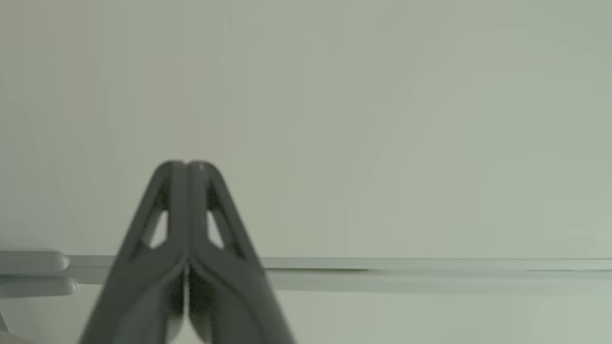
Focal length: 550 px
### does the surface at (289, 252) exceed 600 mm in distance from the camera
Yes.

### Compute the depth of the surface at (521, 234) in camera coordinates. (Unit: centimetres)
87.3 cm.

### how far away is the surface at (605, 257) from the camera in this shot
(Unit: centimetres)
92.4 cm.

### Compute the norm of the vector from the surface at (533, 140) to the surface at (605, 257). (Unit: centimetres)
28.5 cm.

